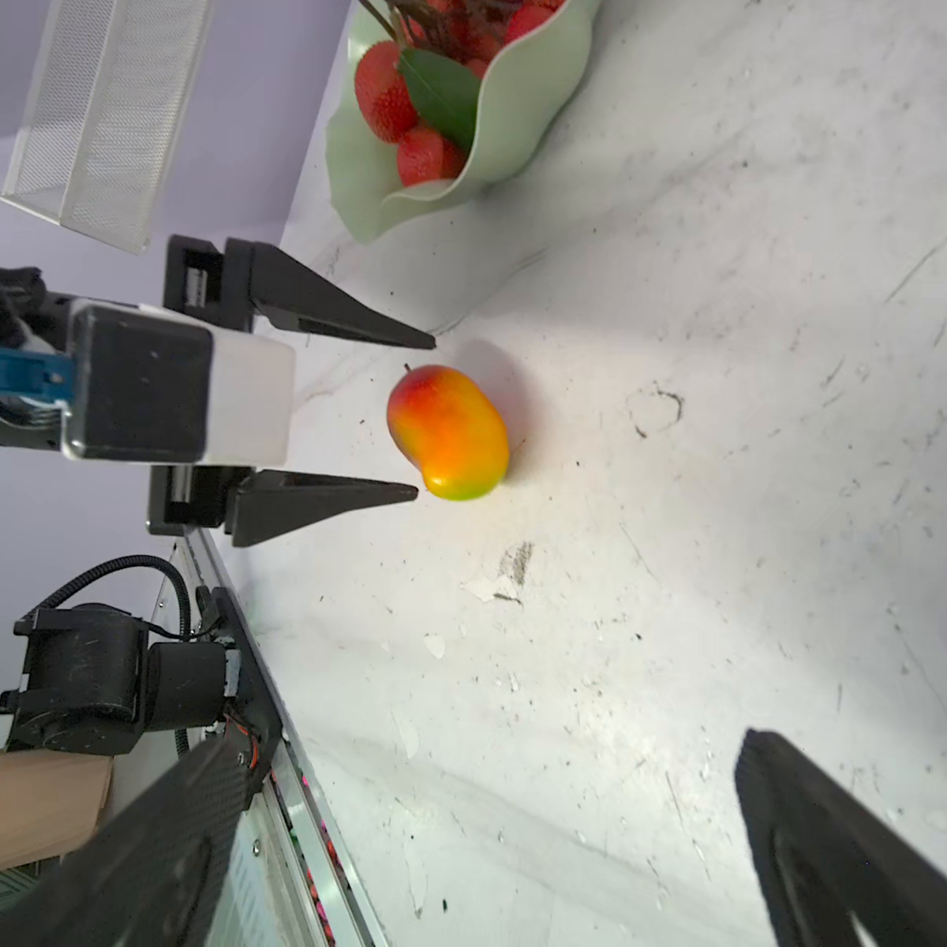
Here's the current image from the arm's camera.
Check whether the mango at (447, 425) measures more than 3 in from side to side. No.
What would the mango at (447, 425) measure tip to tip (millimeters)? Roughly 63 mm.
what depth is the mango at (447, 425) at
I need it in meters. Roughly 0.232 m.
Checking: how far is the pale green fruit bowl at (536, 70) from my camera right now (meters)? Roughly 0.225 m.
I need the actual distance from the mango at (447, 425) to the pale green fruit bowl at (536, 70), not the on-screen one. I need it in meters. Roughly 0.145 m.
